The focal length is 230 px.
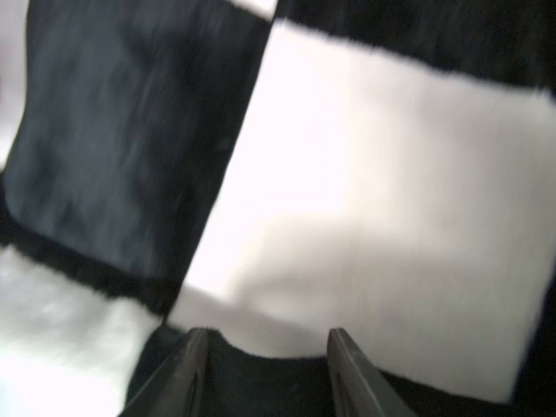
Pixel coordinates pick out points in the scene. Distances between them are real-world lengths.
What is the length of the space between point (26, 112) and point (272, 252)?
0.147 meters

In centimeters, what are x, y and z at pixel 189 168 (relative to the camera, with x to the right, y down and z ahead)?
(-4.4, -1.9, 11.2)

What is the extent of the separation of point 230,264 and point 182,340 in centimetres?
4.1

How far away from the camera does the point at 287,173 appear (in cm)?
11.6

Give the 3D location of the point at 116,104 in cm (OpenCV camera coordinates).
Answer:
(-7.7, -4.6, 10.6)

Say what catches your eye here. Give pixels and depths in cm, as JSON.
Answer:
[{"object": "pillowcase", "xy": [400, 162], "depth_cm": 11.3}]

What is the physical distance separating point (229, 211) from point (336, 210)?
5.3 cm

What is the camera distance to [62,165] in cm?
11.0

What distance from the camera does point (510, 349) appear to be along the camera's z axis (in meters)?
0.106

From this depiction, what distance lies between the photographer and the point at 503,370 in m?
0.106

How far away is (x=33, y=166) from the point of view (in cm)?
11.2

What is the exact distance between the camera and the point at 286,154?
0.116 metres

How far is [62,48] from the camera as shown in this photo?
0.111 metres

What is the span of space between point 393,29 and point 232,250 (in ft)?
0.416

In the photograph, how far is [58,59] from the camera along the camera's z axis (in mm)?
112
